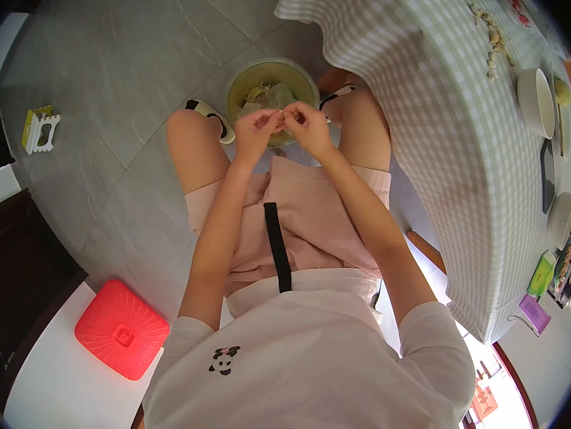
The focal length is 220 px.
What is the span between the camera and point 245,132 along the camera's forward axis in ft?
1.145

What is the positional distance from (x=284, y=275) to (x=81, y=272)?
153.0 centimetres

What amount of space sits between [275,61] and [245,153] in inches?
13.88

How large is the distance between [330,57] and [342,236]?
325 mm

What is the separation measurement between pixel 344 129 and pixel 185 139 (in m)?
0.315

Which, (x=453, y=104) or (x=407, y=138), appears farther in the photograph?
(x=407, y=138)

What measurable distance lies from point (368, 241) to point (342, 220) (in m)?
0.063

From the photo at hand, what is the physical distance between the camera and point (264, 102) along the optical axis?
0.704 m

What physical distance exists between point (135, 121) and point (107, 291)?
932 mm

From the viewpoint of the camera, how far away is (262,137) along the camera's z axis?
36.0cm

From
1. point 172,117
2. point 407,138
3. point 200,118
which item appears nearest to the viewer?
point 407,138

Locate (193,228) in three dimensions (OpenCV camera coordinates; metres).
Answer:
(-0.187, 0.027, 0.421)

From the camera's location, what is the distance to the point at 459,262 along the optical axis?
1.377 feet

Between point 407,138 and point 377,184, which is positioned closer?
point 407,138

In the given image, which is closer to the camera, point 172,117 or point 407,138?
point 407,138

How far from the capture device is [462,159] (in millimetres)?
225

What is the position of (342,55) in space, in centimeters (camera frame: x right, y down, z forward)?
(9.5, -25.5, 27.7)

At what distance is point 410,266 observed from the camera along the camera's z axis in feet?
0.992

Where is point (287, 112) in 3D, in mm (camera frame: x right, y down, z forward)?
(5, -182, 363)

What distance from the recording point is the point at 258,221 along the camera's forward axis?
0.411 metres

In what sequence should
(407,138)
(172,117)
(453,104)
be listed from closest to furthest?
(453,104) < (407,138) < (172,117)

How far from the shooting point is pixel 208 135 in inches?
15.65

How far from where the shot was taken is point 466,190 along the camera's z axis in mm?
255
